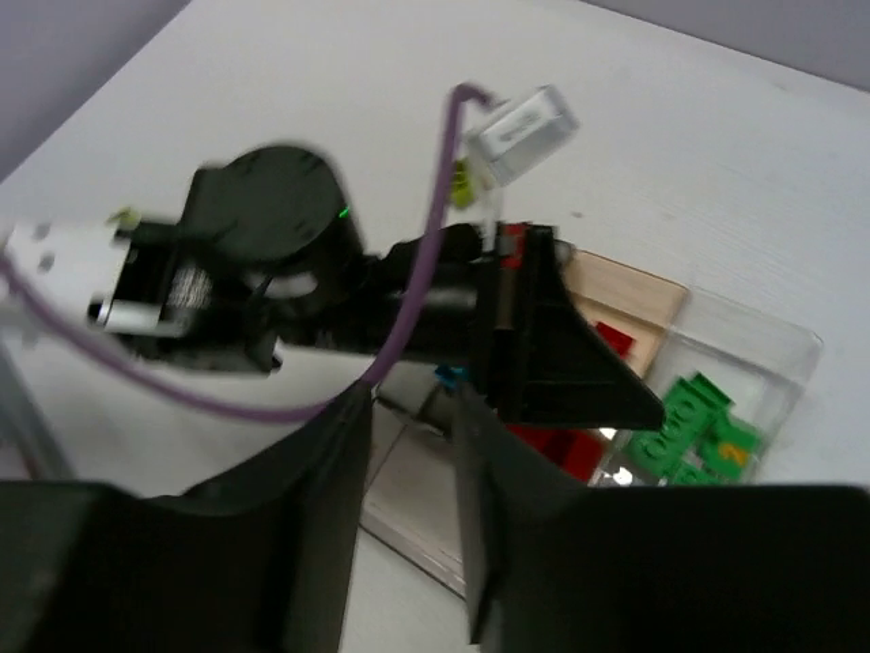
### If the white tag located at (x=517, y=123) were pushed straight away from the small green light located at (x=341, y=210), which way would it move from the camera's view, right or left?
right

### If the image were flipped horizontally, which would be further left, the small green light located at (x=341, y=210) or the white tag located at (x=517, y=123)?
the white tag

